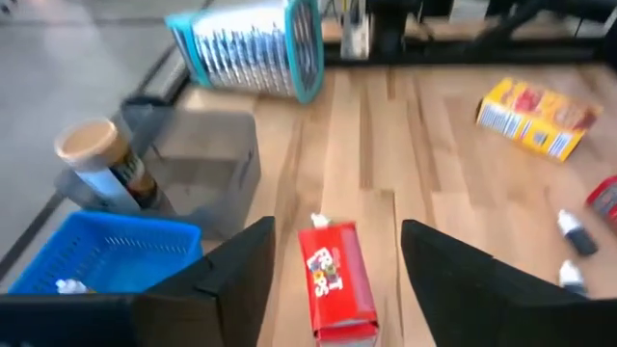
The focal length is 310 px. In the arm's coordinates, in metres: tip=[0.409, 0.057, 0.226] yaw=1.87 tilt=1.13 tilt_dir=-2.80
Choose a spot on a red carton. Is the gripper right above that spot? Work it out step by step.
Red carton: at (343, 313)
Going straight down, the gripper lands at: (343, 325)
Error right in the picture ~ 0.001 m
Error up in the picture ~ 0.006 m
Picture right, in the arm's axes = (cos(yaw), sin(yaw)) = (cos(1.87), sin(1.87)) = (-0.295, 0.956)
Picture up, in the arm's axes = (-sin(yaw), cos(yaw)) = (-0.956, -0.295)
Move = error right * picture right + error up * picture up = 0.001 * (-0.295, 0.956) + 0.006 * (-0.956, -0.295) = (-0.006, -0.001) m
Target = tip + move = (0.409, 0.057) + (-0.006, -0.001) = (0.403, 0.056) m
Distance to move = sqrt((-0.006)**2 + (-0.001)**2) = 0.006 m
Lined up (within 0.02 m)? 0.006 < 0.02, so yes
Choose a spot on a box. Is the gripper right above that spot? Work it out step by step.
Box: at (538, 117)
Going straight down, the gripper lands at: (343, 325)
Error right in the picture ~ 0.263 m
Error up in the picture ~ 0.266 m
Picture right, in the arm's axes = (cos(yaw), sin(yaw)) = (cos(1.87), sin(1.87)) = (-0.295, 0.956)
Picture up, in the arm's axes = (-sin(yaw), cos(yaw)) = (-0.956, -0.295)
Move = error right * picture right + error up * picture up = 0.263 * (-0.295, 0.956) + 0.266 * (-0.956, -0.295) = (-0.332, 0.173) m
Target = tip + move = (0.409, 0.057) + (-0.332, 0.173) = (0.077, 0.230) m
Distance to move = sqrt((-0.332)**2 + 0.173**2) = 0.374 m
Lined up (within 0.02 m)? 0.374 >= 0.02, so no
